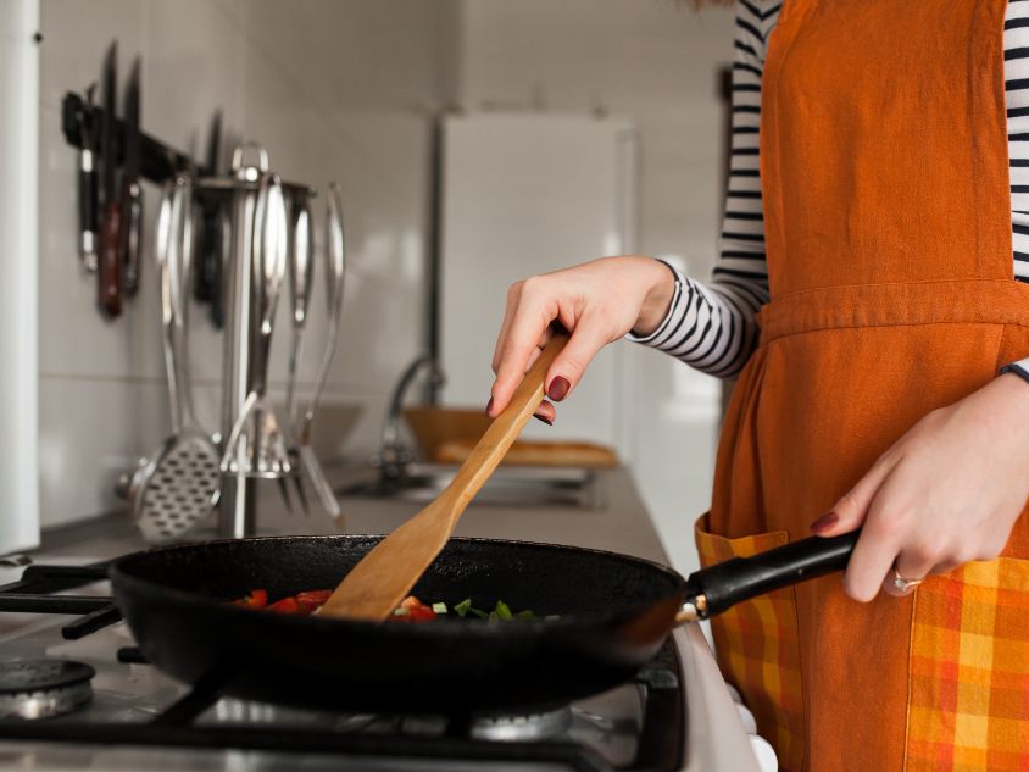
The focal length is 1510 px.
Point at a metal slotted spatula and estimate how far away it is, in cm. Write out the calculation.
Location: (187, 442)
Endpoints: (172, 537), (179, 175)
Apparent span = sqrt((179 - 172)^2 + (537 - 175)^2) = 362 px
Physical span ≈ 32.2 cm
Depth = focal length * physical span / apparent span = 1510 * 32.2 / 362 = 134.3 cm
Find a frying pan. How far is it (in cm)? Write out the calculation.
Location: (439, 649)
Endpoints: (134, 631), (847, 557)
Apparent span = sqrt((847 - 134)^2 + (631 - 557)^2) = 717 px
Physical span ≈ 37.6 cm
Depth = focal length * physical span / apparent span = 1510 * 37.6 / 717 = 79.2 cm
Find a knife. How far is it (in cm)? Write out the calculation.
Location: (110, 201)
Endpoints: (110, 45), (110, 318)
Apparent span = 318 - 45 = 273 px
Physical span ≈ 25.0 cm
Depth = focal length * physical span / apparent span = 1510 * 25.0 / 273 = 138.3 cm
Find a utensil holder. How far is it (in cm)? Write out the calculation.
Location: (244, 331)
Endpoints: (237, 536), (248, 144)
Apparent span = sqrt((248 - 237)^2 + (536 - 144)^2) = 392 px
Physical span ≈ 35.2 cm
Depth = focal length * physical span / apparent span = 1510 * 35.2 / 392 = 135.6 cm
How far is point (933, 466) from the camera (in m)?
0.91
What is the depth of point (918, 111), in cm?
108.7
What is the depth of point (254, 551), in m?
0.99
